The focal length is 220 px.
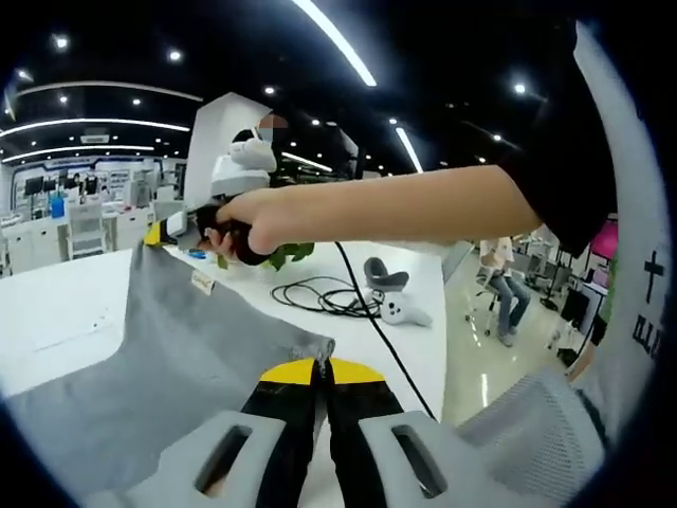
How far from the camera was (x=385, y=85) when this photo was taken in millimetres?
2594

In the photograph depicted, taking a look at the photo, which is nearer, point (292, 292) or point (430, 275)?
point (292, 292)

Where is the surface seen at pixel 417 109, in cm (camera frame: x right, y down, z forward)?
(151.6, -263.3, 312.9)

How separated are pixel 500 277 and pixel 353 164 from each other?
6.339 ft

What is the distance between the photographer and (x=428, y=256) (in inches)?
60.58

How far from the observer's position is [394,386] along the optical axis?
1.040 ft

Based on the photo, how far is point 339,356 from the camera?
38.8cm

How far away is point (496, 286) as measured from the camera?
1922 mm

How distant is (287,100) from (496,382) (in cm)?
471.2

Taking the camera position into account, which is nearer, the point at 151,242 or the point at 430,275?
the point at 151,242

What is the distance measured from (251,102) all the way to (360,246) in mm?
3120

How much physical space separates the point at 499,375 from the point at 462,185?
2199 millimetres

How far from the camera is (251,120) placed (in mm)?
2888

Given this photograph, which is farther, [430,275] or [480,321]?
[480,321]

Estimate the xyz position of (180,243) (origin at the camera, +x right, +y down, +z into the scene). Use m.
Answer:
(-0.174, -0.016, 0.216)

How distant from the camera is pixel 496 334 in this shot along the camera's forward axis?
2063mm

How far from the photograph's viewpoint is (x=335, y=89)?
9.254 ft

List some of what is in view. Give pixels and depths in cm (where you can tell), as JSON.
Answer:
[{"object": "grey towel", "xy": [180, 360]}, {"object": "white controller", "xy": [404, 309], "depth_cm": 52.5}, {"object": "grey stand", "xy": [383, 276]}, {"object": "white table", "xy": [65, 308]}, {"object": "person", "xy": [504, 287], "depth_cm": 186.0}]
